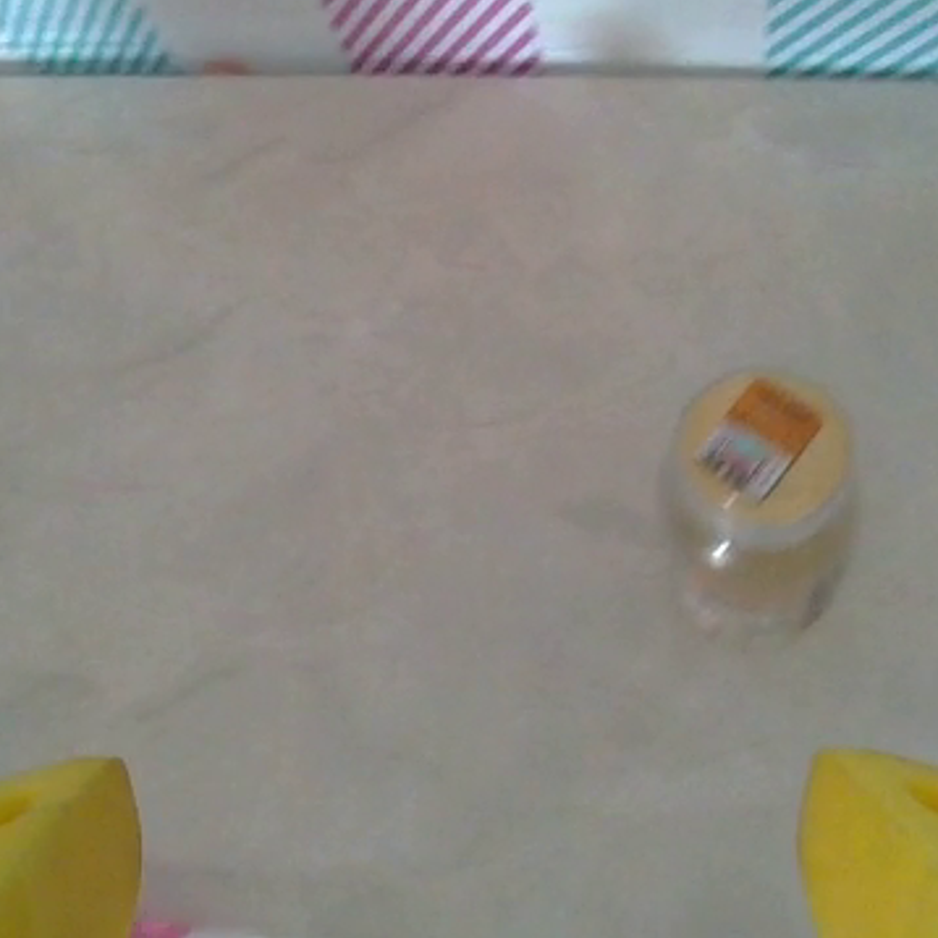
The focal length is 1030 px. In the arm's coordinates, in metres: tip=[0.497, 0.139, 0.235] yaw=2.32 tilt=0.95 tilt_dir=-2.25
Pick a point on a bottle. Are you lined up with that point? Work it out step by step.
Bottle: at (755, 478)
Going straight down, the gripper lands at: (613, 903)
Offset right in the picture ≈ 0.044 m
Offset up in the picture ≈ 0.083 m
Picture right, in the arm's axes = (cos(yaw), sin(yaw)) = (cos(2.32), sin(2.32)) = (-0.681, 0.732)
Picture up, in the arm's axes = (-sin(yaw), cos(yaw)) = (-0.732, -0.681)
Move = offset right × picture right + offset up × picture up = 0.044 × (-0.681, 0.732) + 0.083 × (-0.732, -0.681) = (-0.091, -0.024) m
Target = tip + move = (0.497, 0.139) + (-0.091, -0.024) = (0.406, 0.115) m
Length of the move = √((-0.091)² + (-0.024)²) = 0.094 m
Lined up (within 0.02 m)? 0.094 ≥ 0.02, so no
